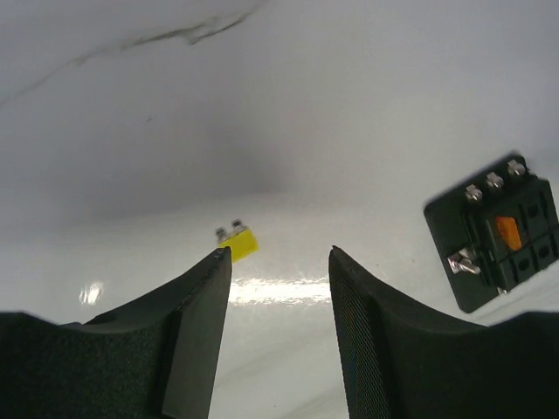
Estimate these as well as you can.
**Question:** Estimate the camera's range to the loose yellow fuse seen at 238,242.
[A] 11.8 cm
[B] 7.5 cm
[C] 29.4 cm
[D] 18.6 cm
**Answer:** D

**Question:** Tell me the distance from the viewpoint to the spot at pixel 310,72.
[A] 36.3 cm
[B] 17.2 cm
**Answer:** B

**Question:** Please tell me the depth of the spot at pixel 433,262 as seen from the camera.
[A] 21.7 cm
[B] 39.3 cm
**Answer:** A

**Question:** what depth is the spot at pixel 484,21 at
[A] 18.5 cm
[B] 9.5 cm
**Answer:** A

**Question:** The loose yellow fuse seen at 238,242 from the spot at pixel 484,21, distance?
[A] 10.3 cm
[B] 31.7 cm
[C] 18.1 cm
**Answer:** C

